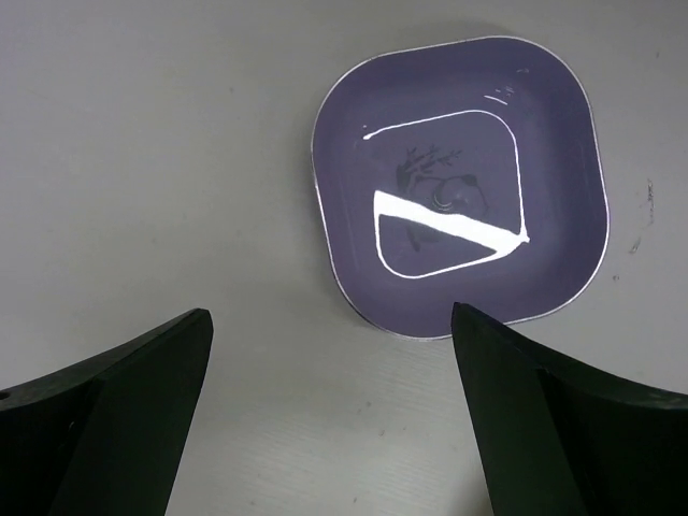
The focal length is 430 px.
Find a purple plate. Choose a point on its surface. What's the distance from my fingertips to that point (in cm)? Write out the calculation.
Where the fingertips would meet: pixel (331, 316), depth: about 14.9 cm
Purple plate: pixel (459, 182), depth: about 24.2 cm
Forward = object depth - fingertip depth = 24.2 - 14.9 = 9.3 cm
Right of the fingertips: about 7.0 cm
Down from the fingertips: about -6.4 cm
Straight-line distance = sqrt(forward^2 + right^2 + down^2) = sqrt(9.3^2 + 7.0^2 + (-6.4)^2) = 13.3 cm
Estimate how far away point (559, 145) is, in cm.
22.6
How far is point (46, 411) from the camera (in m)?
0.07
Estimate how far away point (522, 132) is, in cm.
23.3
